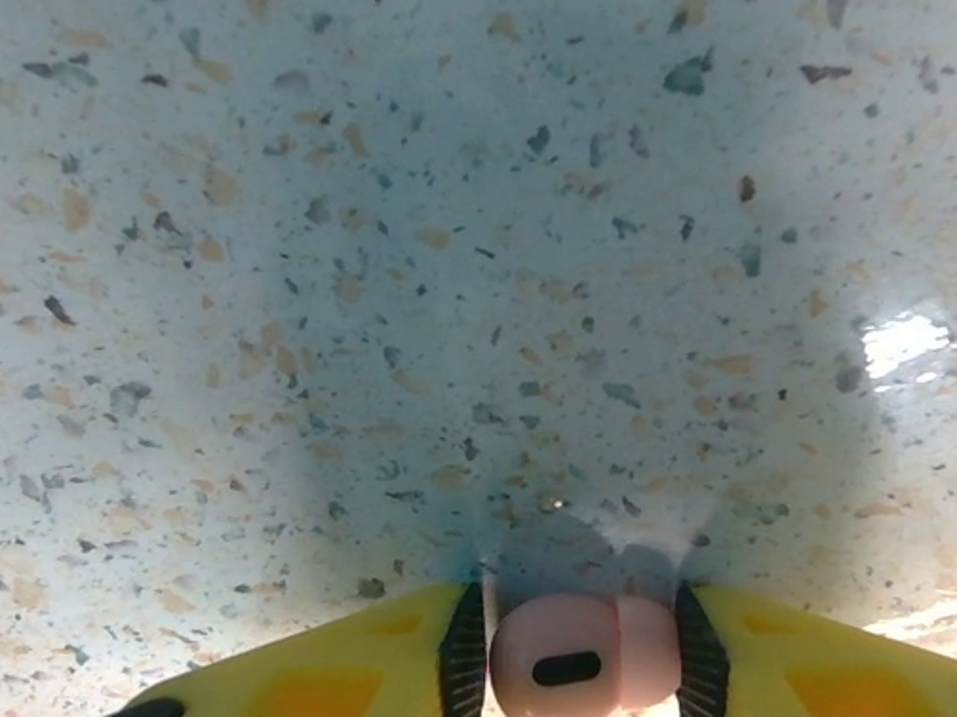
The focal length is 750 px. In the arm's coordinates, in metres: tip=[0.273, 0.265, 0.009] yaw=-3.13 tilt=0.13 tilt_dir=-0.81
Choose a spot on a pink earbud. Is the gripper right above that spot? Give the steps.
Pink earbud: at (573, 657)
Spot straight below the gripper: (580, 622)
Offset right in the image ≈ 0.000 m
Offset up in the image ≈ 0.003 m
Image right, in the arm's axes = (cos(yaw), sin(yaw)) = (cos(-3.13), sin(-3.13)) = (-1.000, -0.012)
Image up, in the arm's axes = (-sin(yaw), cos(yaw)) = (0.012, -1.000)
Move = offset right × image right + offset up × image up = 0.000 × (-1.000, -0.012) + 0.003 × (0.012, -1.000) = (0.000, -0.003) m
New position = tip + move = (0.273, 0.265) + (0.000, -0.003) = (0.273, 0.262) m
Length of the move = √(0.000² + (-0.003)²) = 0.003 m
Lined up (within 0.02 m)? 0.003 < 0.02, so yes
